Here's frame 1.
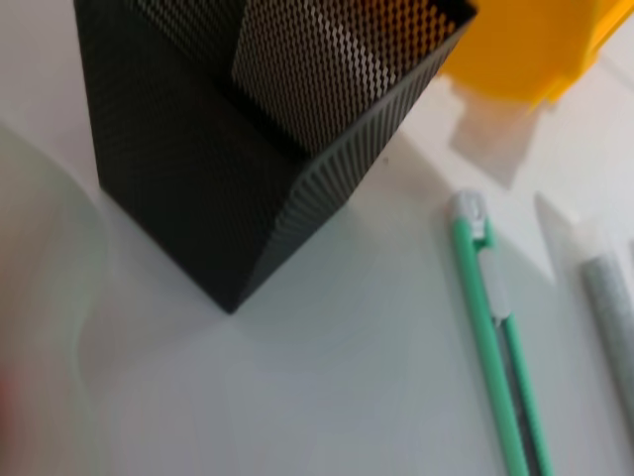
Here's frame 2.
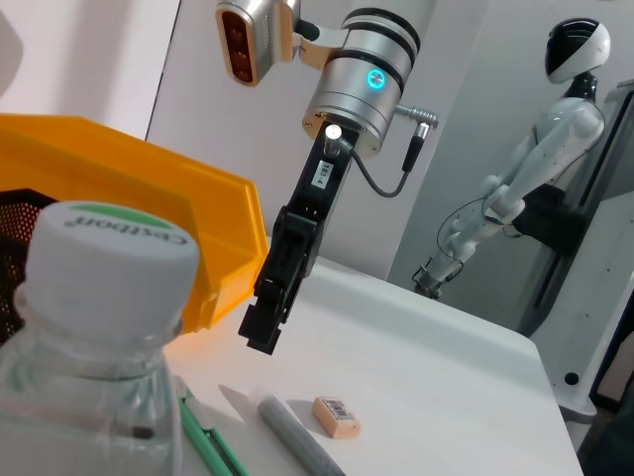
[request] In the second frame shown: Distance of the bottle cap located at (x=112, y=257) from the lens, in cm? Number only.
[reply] 10.9
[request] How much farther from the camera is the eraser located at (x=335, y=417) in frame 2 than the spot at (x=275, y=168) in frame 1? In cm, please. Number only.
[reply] 28.1
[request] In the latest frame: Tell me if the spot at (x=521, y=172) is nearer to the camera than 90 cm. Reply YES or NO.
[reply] NO
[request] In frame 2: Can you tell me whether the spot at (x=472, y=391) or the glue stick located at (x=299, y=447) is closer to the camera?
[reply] glue stick located at (x=299, y=447)
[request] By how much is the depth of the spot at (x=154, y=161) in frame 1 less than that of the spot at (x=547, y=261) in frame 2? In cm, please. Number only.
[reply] 185.4
